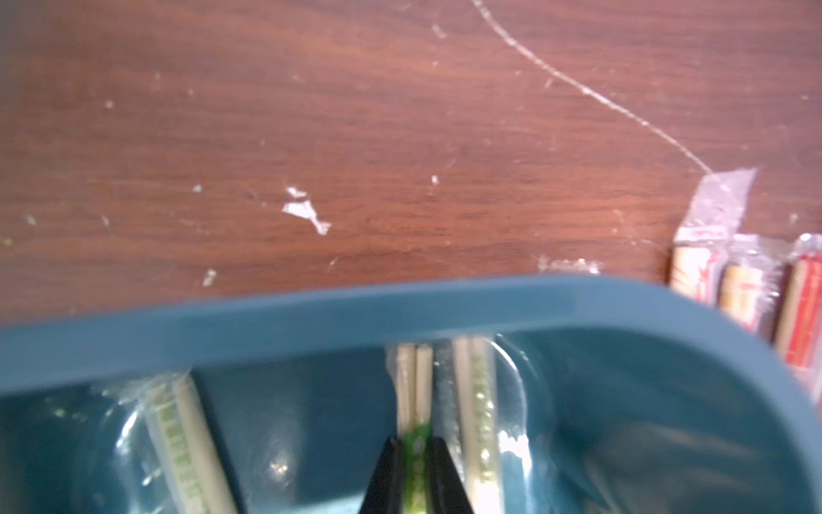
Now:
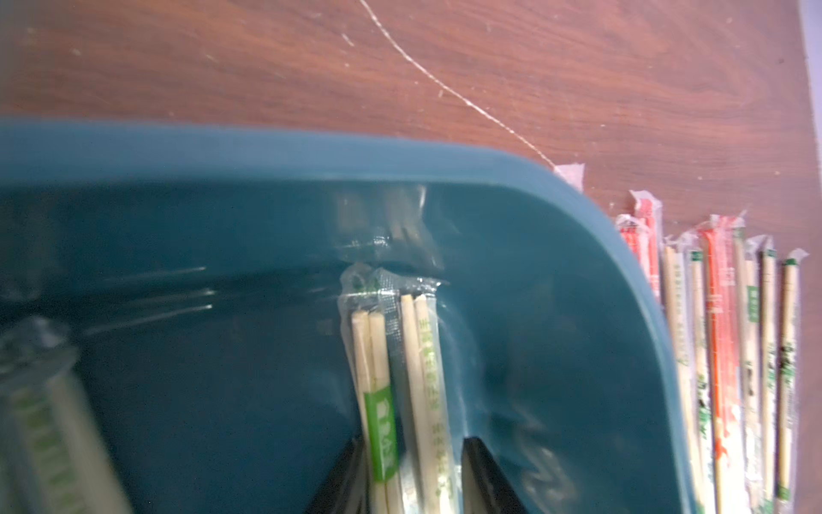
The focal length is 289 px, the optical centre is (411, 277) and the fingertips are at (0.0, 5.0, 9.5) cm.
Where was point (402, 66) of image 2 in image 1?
[502, 53]
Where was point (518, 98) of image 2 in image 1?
[664, 74]
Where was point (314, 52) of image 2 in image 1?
[400, 54]
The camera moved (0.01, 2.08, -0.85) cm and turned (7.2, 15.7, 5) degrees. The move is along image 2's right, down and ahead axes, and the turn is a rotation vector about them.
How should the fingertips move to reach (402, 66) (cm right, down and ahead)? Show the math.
In image 1: (502, 53)
Lens distortion: small
Corrected for the turn = (502, 53) rotated by (-7.2, -15.7, -5) degrees = (400, 110)
Disparity in y = 110 − 66 = 44 px
Pixels from centre = 110 − 277 = -167 px
Depth = (focal length × move down − pixels from centre × move ahead) / disparity = (289 × 2.08 − (-167) × (-0.85)) / 44 = (601.12 − 141.95) / 44 = 459.17 / 44 = 10.4 cm
Right of the camera ≈ -0.3 cm
Down from the camera ≈ -7.1 cm
Offset = (right, down, depth) − fingertips = (-0.3, -7.1, 10.4) − (0.0, 5.0, 9.5) = (-0.3, -12.1, 0.9) cm
Would the fingertips close on that exact spot? no
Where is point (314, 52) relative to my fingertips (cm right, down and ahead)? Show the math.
In image 1: (400, 54)
Lens distortion: small
Corrected for the turn = (400, 54) rotated by (-7.2, -15.7, -5) degrees = (304, 102)
Disparity in y = 102 − 52 = 50 px
Pixels from centre = 102 − 277 = -175 px
Depth = (focal length × move down − pixels from centre × move ahead) / disparity = (289 × 2.08 − (-175) × (-0.85)) / 50 = (601.12 − 148.75) / 50 = 452.37 / 50 = 9.0 cm
Right of the camera ≈ -3.0 cm
Down from the camera ≈ -6.6 cm
Offset = (right, down, depth) − fingertips = (-3.0, -6.6, 9.0) − (0.0, 5.0, 9.5) = (-3.0, -11.6, -0.5) cm
Would the fingertips close on that exact spot? no
